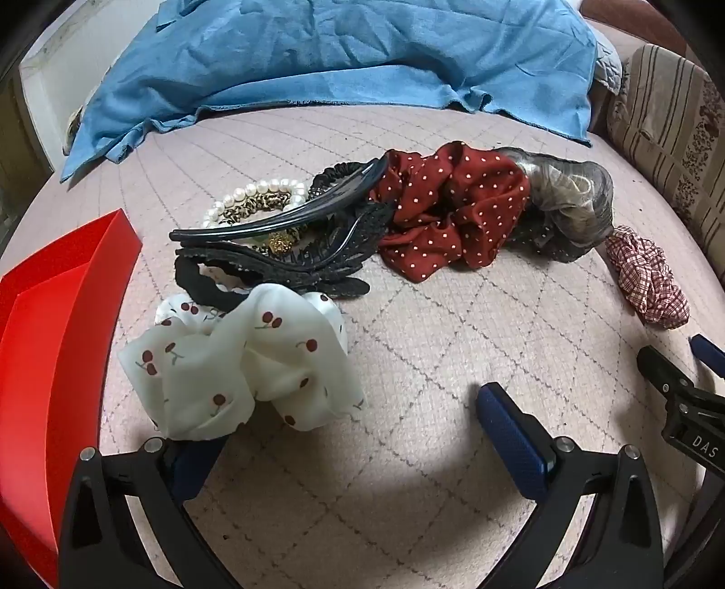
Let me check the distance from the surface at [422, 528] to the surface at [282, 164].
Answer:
0.246m
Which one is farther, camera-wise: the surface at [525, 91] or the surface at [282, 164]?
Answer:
The surface at [525, 91]
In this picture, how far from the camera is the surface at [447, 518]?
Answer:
0.077m
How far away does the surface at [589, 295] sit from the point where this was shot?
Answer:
0.132m
